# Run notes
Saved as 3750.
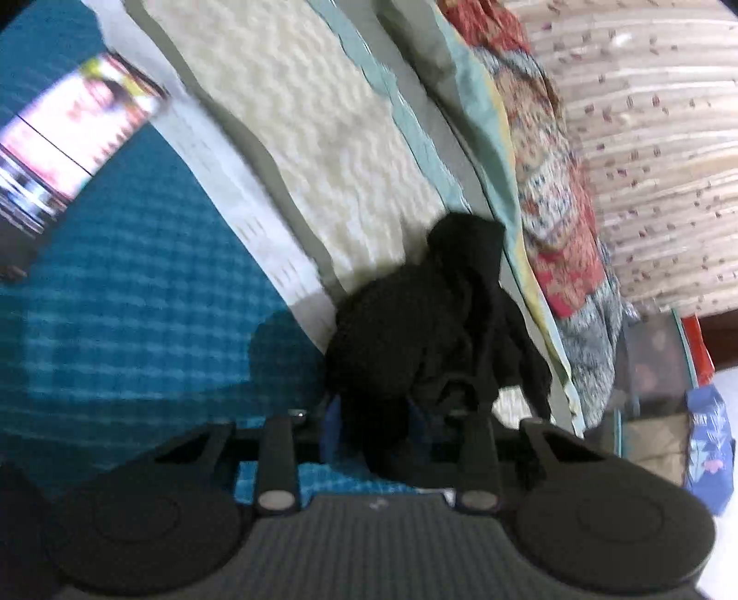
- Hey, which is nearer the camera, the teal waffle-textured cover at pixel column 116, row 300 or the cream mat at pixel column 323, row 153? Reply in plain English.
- The teal waffle-textured cover is closest.
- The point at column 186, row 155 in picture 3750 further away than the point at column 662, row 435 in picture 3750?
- No
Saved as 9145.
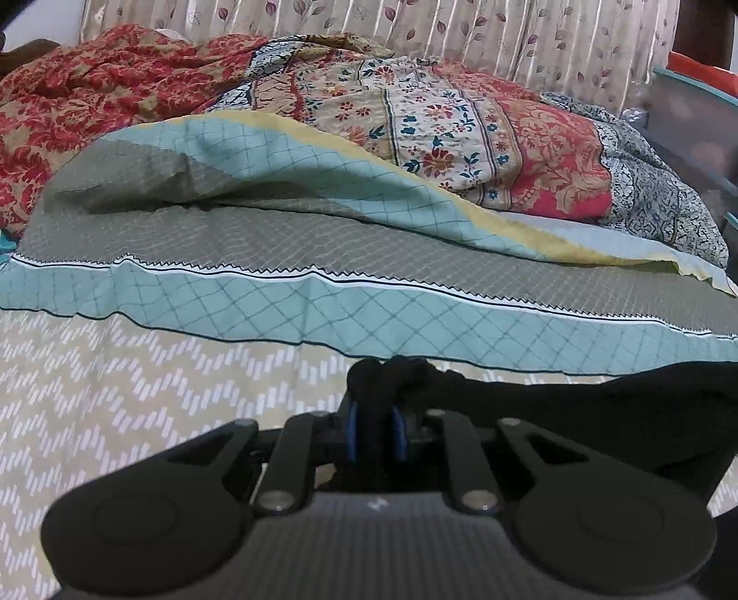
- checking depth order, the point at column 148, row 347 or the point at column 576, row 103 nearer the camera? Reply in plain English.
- Should be the point at column 148, row 347.
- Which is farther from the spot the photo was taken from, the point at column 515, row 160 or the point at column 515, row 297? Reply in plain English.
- Looks like the point at column 515, row 160.
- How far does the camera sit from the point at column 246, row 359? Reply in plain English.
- Roughly 23.3 cm.
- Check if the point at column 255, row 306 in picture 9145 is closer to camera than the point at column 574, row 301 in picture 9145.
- Yes
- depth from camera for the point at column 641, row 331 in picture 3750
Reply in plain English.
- Maybe 129.1 cm.
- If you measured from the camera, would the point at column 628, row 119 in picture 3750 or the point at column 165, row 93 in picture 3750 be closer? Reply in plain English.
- The point at column 165, row 93 in picture 3750 is in front.
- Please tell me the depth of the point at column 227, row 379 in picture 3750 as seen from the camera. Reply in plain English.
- Its depth is about 16.4 cm.
